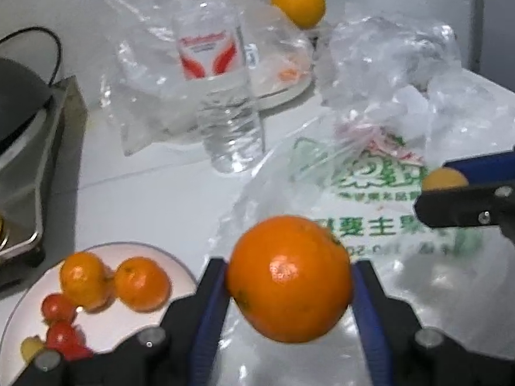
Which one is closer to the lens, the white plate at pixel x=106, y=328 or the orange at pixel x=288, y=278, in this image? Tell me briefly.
The orange is in front.

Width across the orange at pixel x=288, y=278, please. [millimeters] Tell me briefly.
I'd say 41 mm.

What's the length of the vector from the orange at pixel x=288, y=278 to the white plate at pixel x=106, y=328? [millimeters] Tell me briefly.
It comes to 206 mm.

